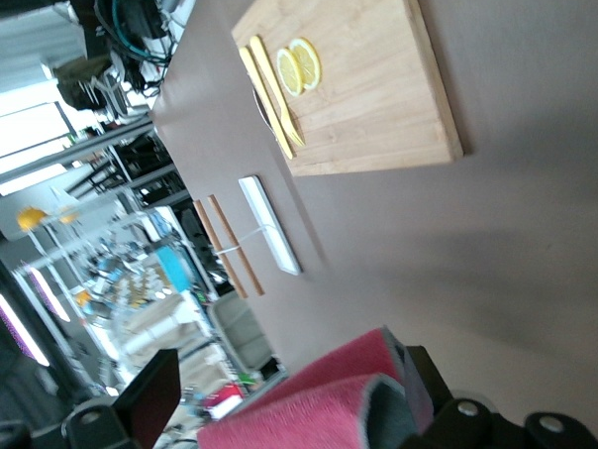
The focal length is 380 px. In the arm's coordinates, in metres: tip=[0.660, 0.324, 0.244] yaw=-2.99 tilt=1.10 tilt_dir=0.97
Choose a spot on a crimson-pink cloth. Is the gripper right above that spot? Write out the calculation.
Crimson-pink cloth: at (318, 409)
Spot straight below the gripper: (580, 141)
Error right in the image ≈ 0.015 m, ignoring height (the point only appears left of the landing spot because of the viewpoint)
Error up in the image ≈ -0.042 m
Image right, in the arm's axes = (cos(yaw), sin(yaw)) = (cos(-2.99), sin(-2.99)) = (-0.989, -0.151)
Image up, in the arm's axes = (-sin(yaw), cos(yaw)) = (0.151, -0.989)
Move = error right × image right + error up × image up = 0.015 × (-0.989, -0.151) + (-0.042) × (0.151, -0.989) = (-0.021, 0.039) m
Goal = tip + move = (0.660, 0.324) + (-0.021, 0.039) = (0.639, 0.363) m
Distance to move = √((-0.021)² + 0.039²) = 0.044 m
Lined up (within 0.02 m)? 0.044 ≥ 0.02, so no
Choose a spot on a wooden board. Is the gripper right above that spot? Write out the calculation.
Wooden board: at (377, 114)
Spot straight below the gripper: (580, 141)
Error right in the image ≈ -0.175 m
Error up in the image ≈ -0.060 m, ignoring height (the point only appears above the landing spot because of the viewpoint)
Image right, in the arm's axes = (cos(yaw), sin(yaw)) = (cos(-2.99), sin(-2.99)) = (-0.989, -0.151)
Image up, in the arm's axes = (-sin(yaw), cos(yaw)) = (0.151, -0.989)
Move = error right × image right + error up × image up = -0.175 × (-0.989, -0.151) + (-0.060) × (0.151, -0.989) = (0.164, 0.086) m
Goal = tip + move = (0.660, 0.324) + (0.164, 0.086) = (0.824, 0.410) m
Distance to move = √(0.164² + 0.086²) = 0.185 m
Lined up (within 0.02 m)? 0.185 ≥ 0.02, so no
